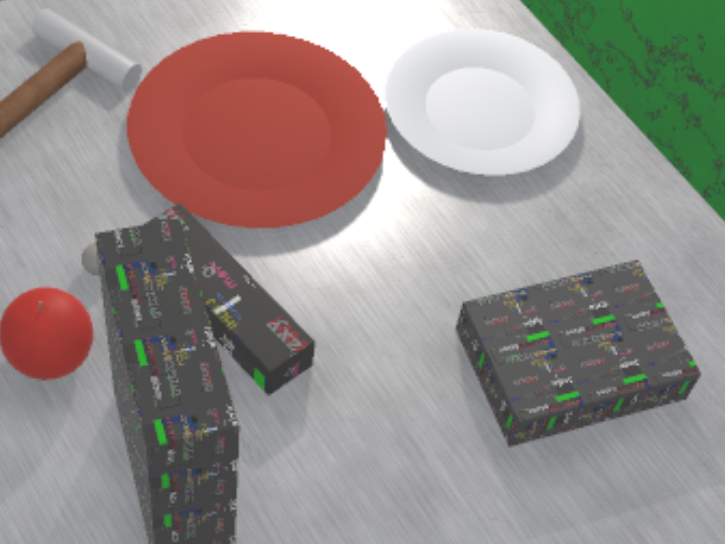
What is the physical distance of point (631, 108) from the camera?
144.2 centimetres

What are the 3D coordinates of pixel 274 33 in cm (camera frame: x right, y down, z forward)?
(-8.3, -22.3, 125.7)

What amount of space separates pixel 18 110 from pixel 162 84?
0.132 meters

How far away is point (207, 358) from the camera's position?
815 millimetres

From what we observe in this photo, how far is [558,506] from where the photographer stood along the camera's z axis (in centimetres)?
101.3

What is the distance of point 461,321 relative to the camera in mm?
1079

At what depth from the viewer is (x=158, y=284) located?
2.766ft

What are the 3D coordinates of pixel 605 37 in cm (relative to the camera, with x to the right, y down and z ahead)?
(25.5, -24.6, 143.4)

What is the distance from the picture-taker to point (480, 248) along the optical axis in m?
1.150

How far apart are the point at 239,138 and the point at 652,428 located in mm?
437

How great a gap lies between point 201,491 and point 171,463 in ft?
0.167

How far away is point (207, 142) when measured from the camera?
118.5 centimetres

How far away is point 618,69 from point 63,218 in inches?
24.81

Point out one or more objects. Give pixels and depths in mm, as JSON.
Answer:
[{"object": "box", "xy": [171, 396], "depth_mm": 797}]

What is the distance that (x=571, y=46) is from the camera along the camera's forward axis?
1.493 metres
